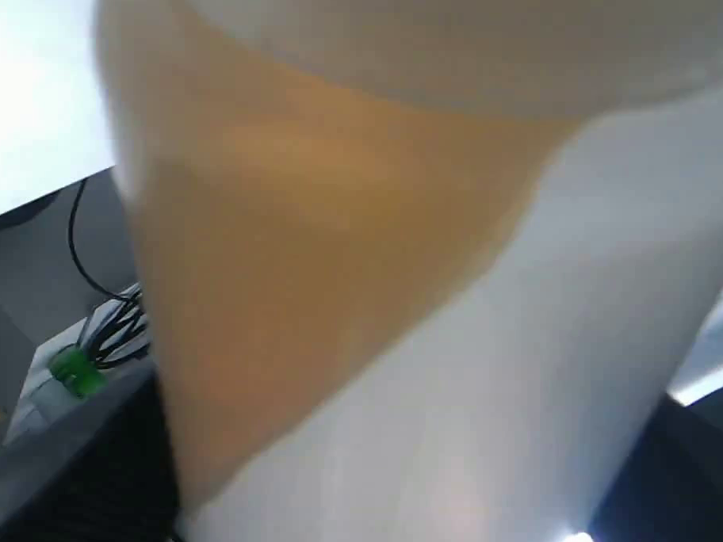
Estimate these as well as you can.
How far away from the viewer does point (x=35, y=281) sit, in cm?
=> around 173.8 centimetres
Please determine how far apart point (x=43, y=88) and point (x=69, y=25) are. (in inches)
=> around 1.8 inches
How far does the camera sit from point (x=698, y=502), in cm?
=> around 7.8 centimetres
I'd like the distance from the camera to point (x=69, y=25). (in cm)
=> around 37.9 centimetres
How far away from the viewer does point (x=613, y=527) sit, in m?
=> around 0.102 metres
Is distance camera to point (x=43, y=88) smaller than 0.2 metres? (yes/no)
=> no
